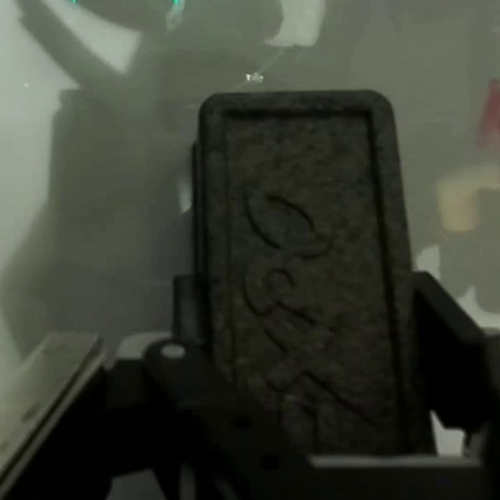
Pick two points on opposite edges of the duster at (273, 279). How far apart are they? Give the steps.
True span ~ 5.1 cm
Opposite edges: (198, 289), (411, 263)
Span in the image = sqrt((411 - 198)**2 + (289 - 263)**2) = 215 px
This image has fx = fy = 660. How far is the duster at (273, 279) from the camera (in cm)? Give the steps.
Distance from the camera = focal length * true span / span in the image = 660 * 5.1 / 215 = 15.7 cm
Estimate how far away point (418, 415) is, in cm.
14.1
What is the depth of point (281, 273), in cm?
15.3
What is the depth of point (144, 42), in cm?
20.1
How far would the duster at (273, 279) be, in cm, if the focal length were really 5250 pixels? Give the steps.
Distance from the camera = focal length * true span / span in the image = 5250 * 5.1 / 215 = 124.5 cm
